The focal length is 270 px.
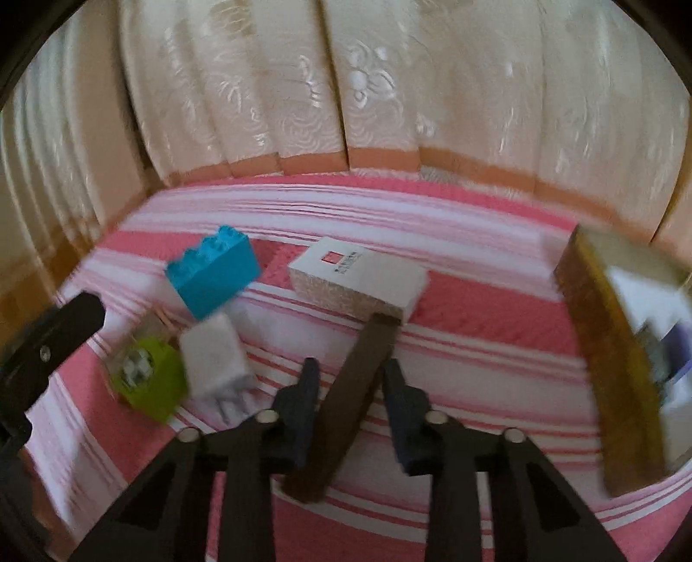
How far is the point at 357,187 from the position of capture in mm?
296

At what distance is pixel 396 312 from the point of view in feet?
0.466

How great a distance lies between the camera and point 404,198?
0.272 metres

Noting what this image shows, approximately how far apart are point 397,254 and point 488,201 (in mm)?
160

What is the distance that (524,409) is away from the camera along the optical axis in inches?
4.58

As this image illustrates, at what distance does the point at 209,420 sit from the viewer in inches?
4.88

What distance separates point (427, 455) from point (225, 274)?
0.166 meters

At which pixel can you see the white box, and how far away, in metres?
(359, 277), 0.154 metres

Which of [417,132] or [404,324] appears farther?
[417,132]

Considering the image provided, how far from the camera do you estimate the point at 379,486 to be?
0.100 m

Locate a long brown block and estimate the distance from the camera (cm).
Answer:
[353,398], 9.4 cm

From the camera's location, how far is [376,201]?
27.1 centimetres

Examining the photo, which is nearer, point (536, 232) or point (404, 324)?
point (404, 324)

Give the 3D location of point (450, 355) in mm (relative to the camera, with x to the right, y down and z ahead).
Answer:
(59, 34, 146)

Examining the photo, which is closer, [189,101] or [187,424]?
[187,424]

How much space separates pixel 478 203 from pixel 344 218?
15.5 centimetres

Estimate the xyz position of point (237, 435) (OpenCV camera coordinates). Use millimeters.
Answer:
(-33, 41, 66)

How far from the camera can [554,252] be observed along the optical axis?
0.673 feet

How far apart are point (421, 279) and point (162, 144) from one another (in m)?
0.498
